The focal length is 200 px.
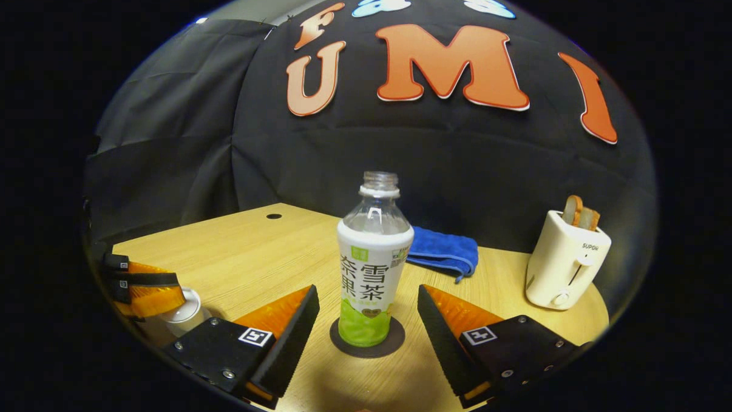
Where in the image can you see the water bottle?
[372,267]

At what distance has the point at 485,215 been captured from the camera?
1.191 feet

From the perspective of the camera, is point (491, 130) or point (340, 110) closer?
point (491, 130)

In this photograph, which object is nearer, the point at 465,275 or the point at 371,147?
the point at 465,275

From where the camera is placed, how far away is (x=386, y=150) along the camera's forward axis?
1.380 ft

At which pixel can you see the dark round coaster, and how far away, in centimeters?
(394, 345), 16.6 centimeters

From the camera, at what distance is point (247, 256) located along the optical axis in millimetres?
340

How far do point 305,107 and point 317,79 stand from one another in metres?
0.108

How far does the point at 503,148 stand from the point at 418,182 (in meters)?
0.203

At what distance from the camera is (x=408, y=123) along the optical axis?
371mm

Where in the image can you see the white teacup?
[183, 314]

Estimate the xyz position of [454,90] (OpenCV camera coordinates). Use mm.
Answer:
(173, -256, 287)

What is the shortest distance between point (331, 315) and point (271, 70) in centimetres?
86.0

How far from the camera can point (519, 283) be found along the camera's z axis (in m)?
0.256

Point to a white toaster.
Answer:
[564, 261]

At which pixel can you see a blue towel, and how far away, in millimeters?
[446, 250], 349 millimeters

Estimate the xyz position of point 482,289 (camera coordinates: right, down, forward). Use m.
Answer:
(0.201, 0.164, 0.264)

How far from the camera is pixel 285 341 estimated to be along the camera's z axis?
66mm

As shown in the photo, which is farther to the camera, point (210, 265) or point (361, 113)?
point (361, 113)

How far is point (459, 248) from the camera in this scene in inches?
13.86

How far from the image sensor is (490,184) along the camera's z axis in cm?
33.3

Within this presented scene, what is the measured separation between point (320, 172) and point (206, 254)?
40.3 cm
